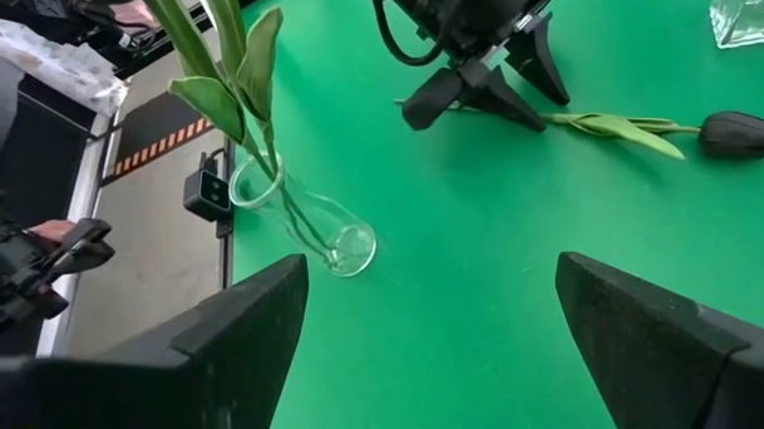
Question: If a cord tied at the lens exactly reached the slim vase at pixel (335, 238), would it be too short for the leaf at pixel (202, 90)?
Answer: no

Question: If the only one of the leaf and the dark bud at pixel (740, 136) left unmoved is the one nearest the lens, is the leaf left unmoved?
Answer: yes

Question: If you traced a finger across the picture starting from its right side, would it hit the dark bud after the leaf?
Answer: no

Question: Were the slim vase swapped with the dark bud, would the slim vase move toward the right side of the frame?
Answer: yes

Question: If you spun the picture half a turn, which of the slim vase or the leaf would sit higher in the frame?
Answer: the slim vase

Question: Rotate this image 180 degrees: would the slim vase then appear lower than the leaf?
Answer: no

